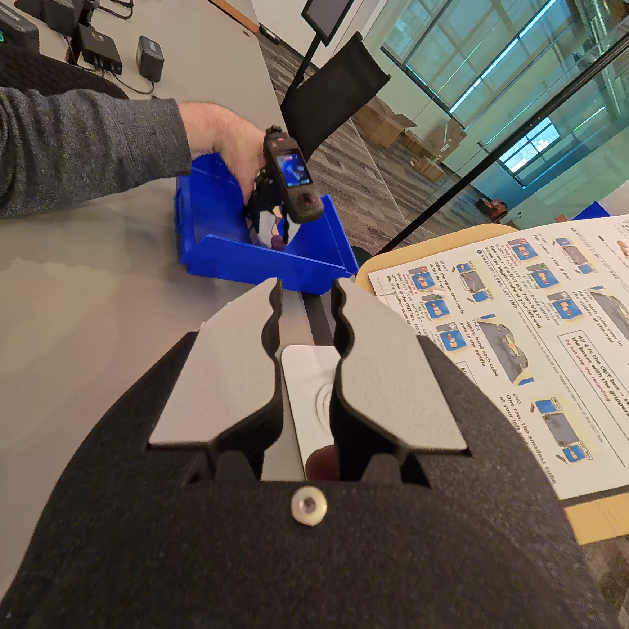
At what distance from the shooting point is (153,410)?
0.068 m

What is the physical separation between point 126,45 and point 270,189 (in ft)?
2.450

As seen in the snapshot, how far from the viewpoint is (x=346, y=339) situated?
0.097 metres

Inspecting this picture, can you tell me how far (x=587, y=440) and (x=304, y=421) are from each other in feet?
1.013

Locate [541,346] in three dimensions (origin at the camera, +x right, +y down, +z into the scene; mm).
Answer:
(250, 34, 330)

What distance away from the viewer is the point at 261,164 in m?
0.405

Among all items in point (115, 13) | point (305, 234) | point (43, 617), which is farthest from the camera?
point (115, 13)

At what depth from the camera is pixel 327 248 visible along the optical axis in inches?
23.37

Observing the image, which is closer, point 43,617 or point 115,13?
point 43,617

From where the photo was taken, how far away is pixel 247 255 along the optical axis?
41.7 cm

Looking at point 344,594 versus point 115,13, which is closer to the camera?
point 344,594

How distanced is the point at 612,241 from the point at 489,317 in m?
0.216

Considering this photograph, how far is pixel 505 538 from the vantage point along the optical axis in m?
0.048

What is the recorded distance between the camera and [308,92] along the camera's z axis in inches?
50.59

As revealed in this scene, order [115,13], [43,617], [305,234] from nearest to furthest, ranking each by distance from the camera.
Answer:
[43,617]
[305,234]
[115,13]

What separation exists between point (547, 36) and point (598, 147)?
2302 mm

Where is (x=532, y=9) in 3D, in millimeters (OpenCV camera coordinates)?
(3370, -4747, 4437)

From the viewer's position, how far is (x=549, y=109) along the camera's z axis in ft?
4.341

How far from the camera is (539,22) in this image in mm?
4527

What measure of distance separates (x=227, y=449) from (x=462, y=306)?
0.360m

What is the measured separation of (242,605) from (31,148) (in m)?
0.433

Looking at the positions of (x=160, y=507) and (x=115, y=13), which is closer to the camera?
(x=160, y=507)

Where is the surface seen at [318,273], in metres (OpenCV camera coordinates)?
(0.005, -0.074, 0.505)
